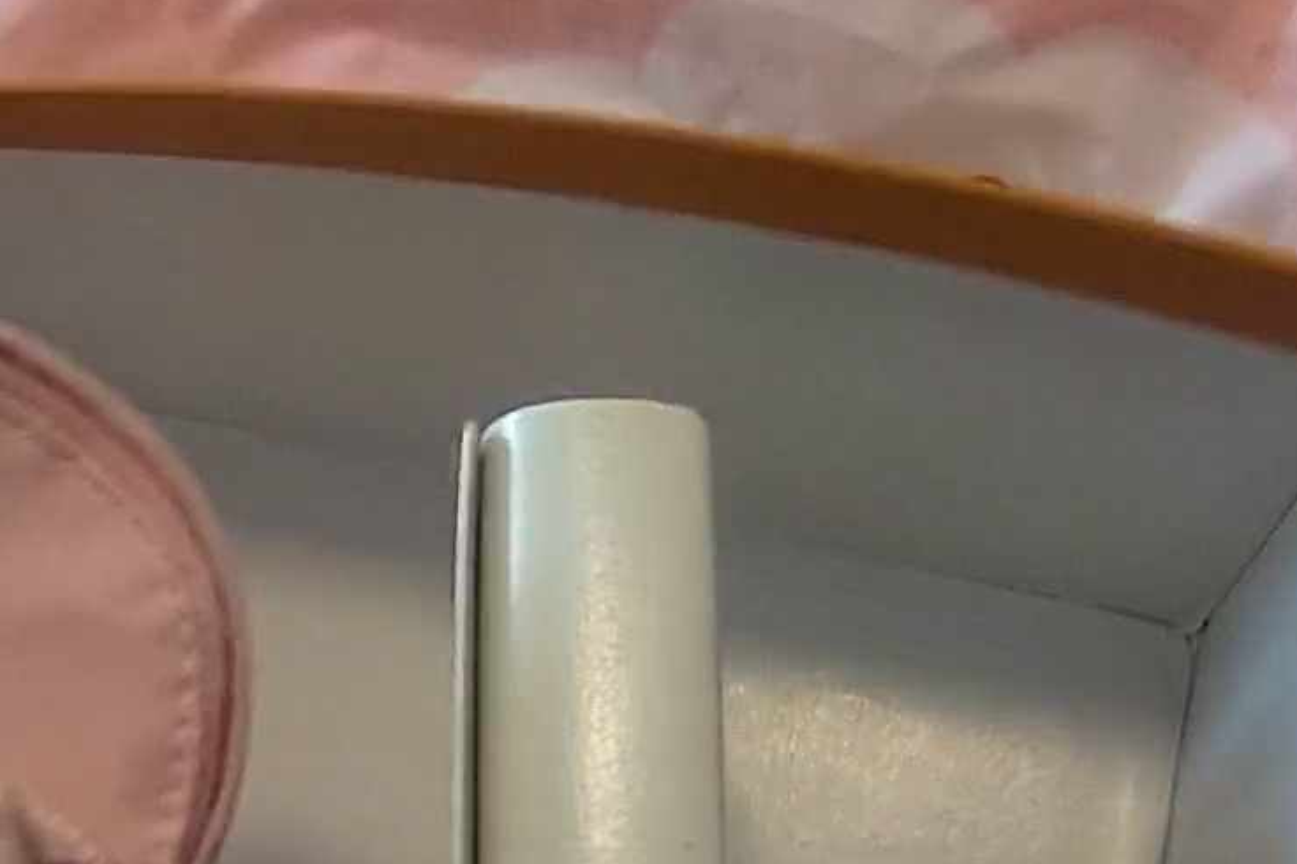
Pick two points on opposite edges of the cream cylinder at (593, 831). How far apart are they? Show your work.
Actual size ≈ 2.5 cm
Endpoints: (462, 833), (722, 830)
Size in pixels = √((722 − 462)² + (833 − 830)²) = 260 px
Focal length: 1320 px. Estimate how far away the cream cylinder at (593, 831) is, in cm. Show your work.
Distance from the camera = focal length × actual size / size in pixels = 1320 × 2.5 / 260 = 12.7 cm
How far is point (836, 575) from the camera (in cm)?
25.7
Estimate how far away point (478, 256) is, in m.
0.20
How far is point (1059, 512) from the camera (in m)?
0.21
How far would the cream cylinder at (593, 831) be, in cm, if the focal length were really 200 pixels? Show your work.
Distance from the camera = focal length × actual size / size in pixels = 200 × 2.5 / 260 = 1.9 cm
